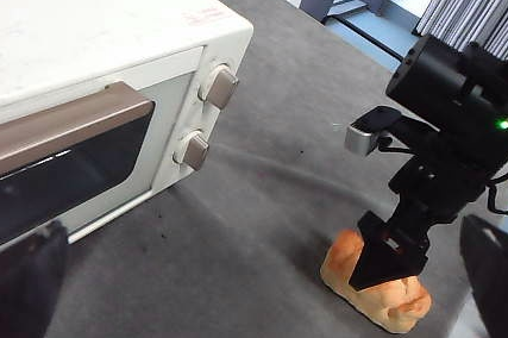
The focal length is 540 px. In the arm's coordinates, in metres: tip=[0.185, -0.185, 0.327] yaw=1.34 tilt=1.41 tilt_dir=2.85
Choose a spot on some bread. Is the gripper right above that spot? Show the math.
Bread: pixel (395, 305)
Spot straight below the gripper: below the image
Gap right in the image ≈ 0.212 m
Gap up in the image ≈ 0.245 m
Image right, in the arm's axes = (cos(yaw), sin(yaw)) = (cos(1.34), sin(1.34)) = (0.229, 0.973)
Image up, in the arm's axes = (-sin(yaw), cos(yaw)) = (-0.973, 0.229)
Move = gap right × image right + gap up × image up = 0.212 × (0.229, 0.973) + 0.245 × (-0.973, 0.229) = (-0.190, 0.262) m
Target = tip + move = (0.185, -0.185) + (-0.190, 0.262) = (-0.005, 0.077) m
Length of the move = √((-0.190)² + 0.262²) = 0.324 m
Lined up (within 0.02 m)? 0.324 ≥ 0.02, so no
